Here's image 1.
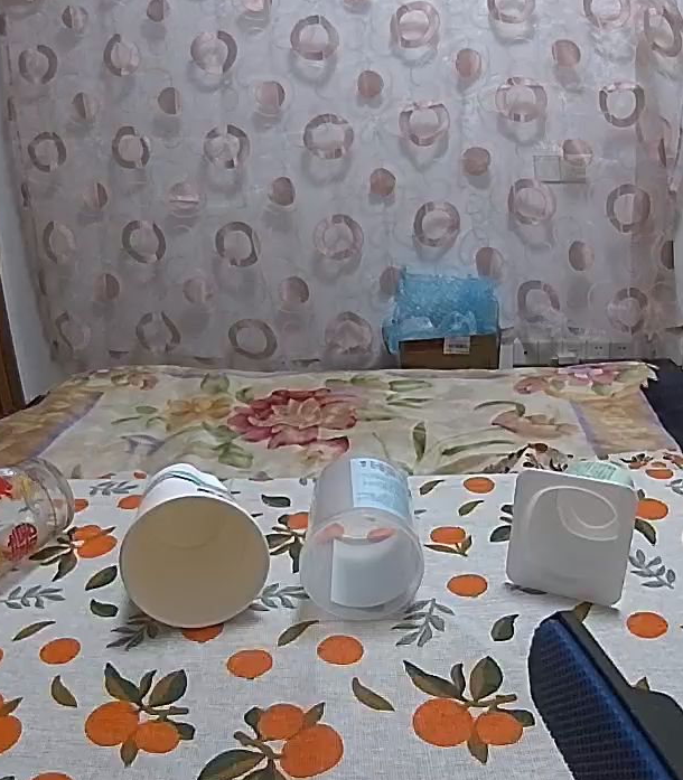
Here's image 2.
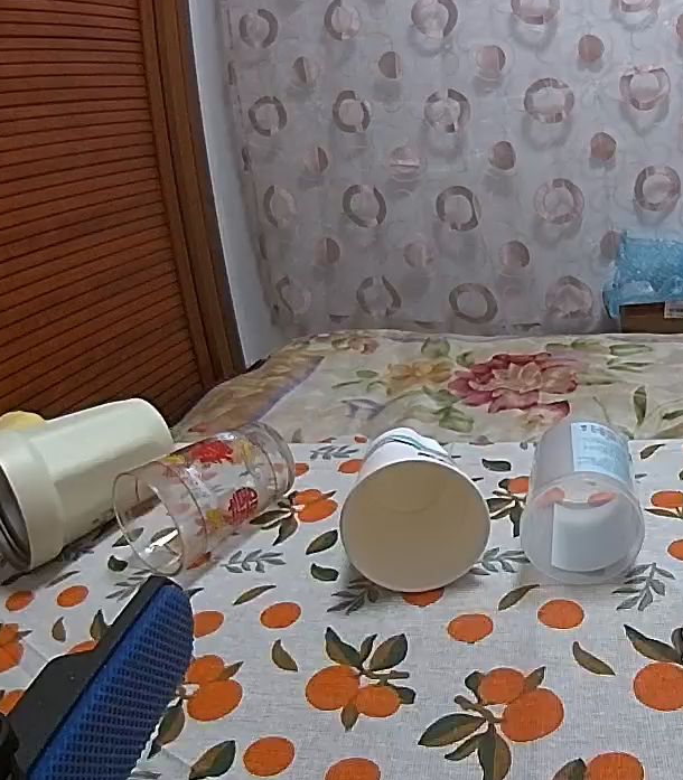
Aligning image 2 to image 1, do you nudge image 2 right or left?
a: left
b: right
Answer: a
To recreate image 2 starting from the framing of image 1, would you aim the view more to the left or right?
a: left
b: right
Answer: a
